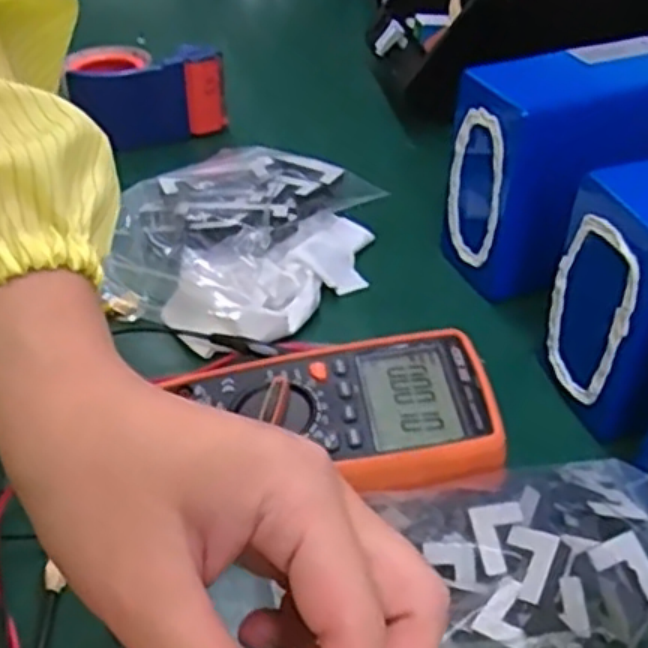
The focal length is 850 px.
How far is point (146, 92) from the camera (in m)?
0.745
